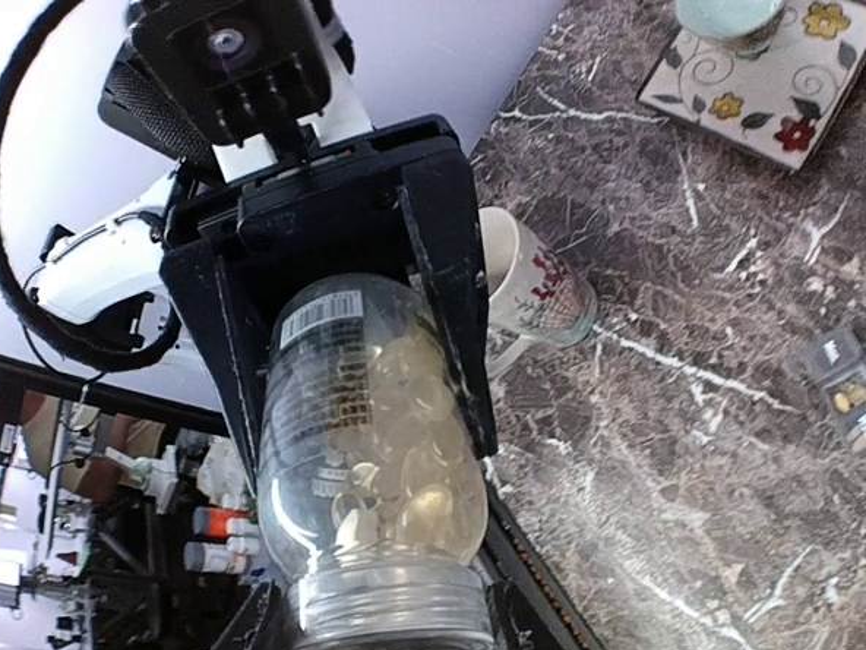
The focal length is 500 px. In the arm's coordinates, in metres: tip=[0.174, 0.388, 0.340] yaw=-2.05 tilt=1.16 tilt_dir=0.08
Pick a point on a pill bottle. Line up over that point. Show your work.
Pill bottle: pixel (370, 513)
Where the gripper would land: (742, 546)
Gap right in the picture ≈ 0.012 m (as if seen from straight overhead; perspective puts the point's pixel left of the landing spot)
Gap up in the picture ≈ 0.019 m
Picture right, in the arm's axes = (cos(yaw), sin(yaw)) = (cos(-2.05), sin(-2.05)) = (-0.461, -0.887)
Picture up, in the arm's axes = (-sin(yaw), cos(yaw)) = (0.887, -0.461)
Move = gap right × picture right + gap up × picture up = 0.012 × (-0.461, -0.887) + 0.019 × (0.887, -0.461) = (0.011, -0.019) m
New position = tip + move = (0.174, 0.388) + (0.011, -0.019) = (0.185, 0.369) m
Length of the move = √(0.011² + (-0.019)²) = 0.022 m
Lined up before the move (within 0.02 m)? 0.022 ≥ 0.02, so no
